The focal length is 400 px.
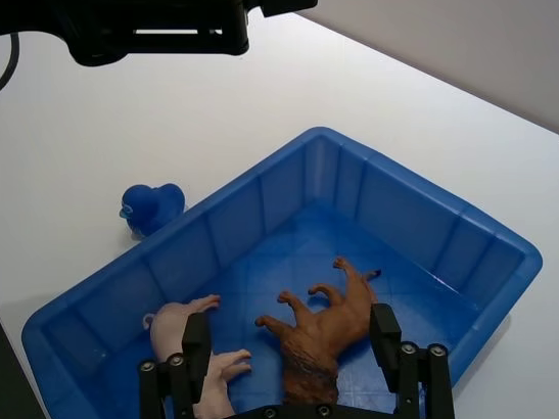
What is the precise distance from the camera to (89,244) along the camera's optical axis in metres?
0.337

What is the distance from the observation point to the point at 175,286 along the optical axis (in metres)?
0.278

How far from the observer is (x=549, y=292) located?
298 millimetres

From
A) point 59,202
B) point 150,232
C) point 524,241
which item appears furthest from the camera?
point 59,202

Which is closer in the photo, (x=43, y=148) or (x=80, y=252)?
(x=80, y=252)

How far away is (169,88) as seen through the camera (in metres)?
0.483

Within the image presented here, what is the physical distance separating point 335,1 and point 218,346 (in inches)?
19.30

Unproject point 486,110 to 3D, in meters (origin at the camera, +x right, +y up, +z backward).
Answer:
(0.228, 0.109, -0.443)

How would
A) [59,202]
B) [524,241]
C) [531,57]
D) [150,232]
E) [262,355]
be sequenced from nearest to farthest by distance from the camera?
[524,241] < [262,355] < [150,232] < [59,202] < [531,57]

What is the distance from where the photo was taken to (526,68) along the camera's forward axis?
41.7 centimetres

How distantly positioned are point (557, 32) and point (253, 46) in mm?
341

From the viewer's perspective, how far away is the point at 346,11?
0.552 metres

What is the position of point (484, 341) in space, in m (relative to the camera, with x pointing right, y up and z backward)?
(0.104, -0.067, -0.203)

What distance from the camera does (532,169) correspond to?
0.382m

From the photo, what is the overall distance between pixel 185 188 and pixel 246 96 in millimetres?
152

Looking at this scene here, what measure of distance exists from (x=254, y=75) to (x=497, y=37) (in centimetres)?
26.9

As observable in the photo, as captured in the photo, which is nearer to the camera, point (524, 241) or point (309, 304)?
point (524, 241)

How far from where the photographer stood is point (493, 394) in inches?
9.91

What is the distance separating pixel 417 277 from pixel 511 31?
0.943 ft

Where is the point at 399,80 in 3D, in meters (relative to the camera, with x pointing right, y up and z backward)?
(0.143, 0.155, -0.486)

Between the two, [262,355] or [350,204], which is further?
[350,204]

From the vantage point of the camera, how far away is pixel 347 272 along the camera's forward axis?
0.909 ft

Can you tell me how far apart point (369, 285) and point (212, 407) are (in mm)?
127
